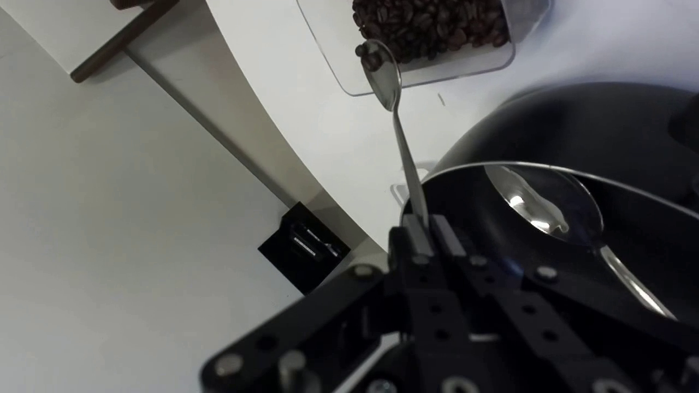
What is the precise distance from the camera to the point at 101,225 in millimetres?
1168

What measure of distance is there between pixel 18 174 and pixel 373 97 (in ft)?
4.025

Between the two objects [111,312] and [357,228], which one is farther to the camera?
[357,228]

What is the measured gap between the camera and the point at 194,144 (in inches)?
54.20

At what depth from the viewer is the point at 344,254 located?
121.9 cm

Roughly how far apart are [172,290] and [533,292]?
3.973ft

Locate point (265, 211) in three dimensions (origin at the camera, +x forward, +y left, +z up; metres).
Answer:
(1.336, 0.281, -0.048)

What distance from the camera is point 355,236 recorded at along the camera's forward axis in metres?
1.351

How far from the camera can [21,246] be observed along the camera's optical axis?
1077mm

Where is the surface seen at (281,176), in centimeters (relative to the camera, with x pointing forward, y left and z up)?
(139.8, 23.7, 7.2)

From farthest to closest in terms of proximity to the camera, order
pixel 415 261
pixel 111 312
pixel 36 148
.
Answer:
pixel 36 148 → pixel 111 312 → pixel 415 261

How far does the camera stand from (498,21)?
234mm

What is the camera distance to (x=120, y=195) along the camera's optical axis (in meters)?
1.222

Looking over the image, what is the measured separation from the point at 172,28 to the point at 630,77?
5.431 feet

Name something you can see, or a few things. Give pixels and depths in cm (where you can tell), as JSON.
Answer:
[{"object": "slim metal spoon", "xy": [407, 155]}, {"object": "shiny spoon-shaped utensil", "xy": [546, 212], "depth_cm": 33.1}]

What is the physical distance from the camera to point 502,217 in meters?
0.377

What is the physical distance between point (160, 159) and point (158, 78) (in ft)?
1.119

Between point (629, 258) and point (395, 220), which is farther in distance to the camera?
point (395, 220)
